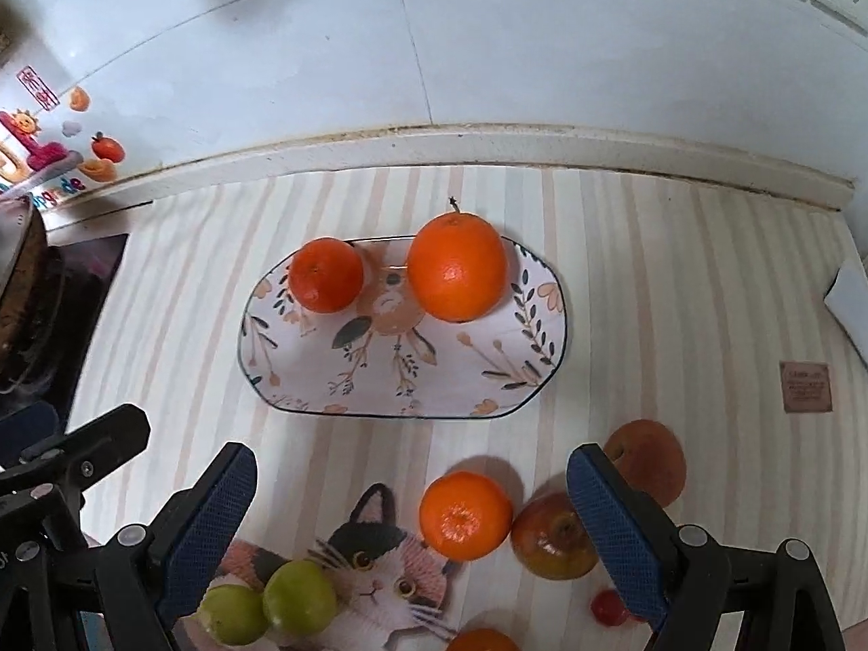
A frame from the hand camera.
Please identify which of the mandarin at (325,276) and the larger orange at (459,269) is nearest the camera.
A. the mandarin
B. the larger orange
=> B
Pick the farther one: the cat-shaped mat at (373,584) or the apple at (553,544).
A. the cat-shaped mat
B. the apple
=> A
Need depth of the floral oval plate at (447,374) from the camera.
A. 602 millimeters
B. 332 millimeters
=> B
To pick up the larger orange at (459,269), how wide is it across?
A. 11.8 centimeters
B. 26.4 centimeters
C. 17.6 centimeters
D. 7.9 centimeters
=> D
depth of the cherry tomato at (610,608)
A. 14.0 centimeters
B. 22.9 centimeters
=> B
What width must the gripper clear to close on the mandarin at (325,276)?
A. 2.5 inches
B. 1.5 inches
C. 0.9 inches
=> A
